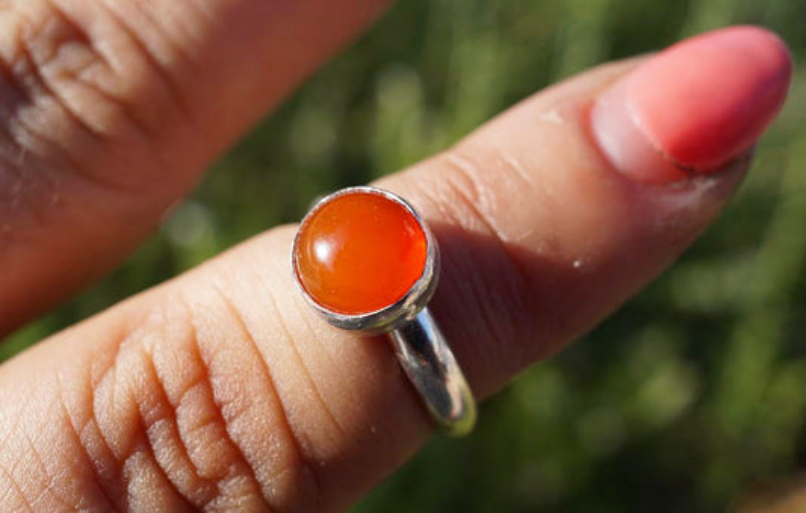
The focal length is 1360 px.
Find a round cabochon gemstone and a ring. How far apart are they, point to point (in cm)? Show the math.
Round cabochon gemstone: pixel (359, 253), depth ~ 9.8 cm
Ring: pixel (383, 289), depth ~ 9.7 cm
Difference across the image ~ 0.3 cm
Depth difference = 9.8 - 9.7 = 0.1 cm
Distance = sqrt(difference across the image**2 + depth difference**2) = sqrt(0.3**2 + 0.1**2) = 0.3 cm
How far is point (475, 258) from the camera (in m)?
0.11
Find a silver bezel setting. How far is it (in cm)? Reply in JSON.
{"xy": [395, 309], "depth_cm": 9.6}
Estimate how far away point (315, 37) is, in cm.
13.1
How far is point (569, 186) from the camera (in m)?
0.11
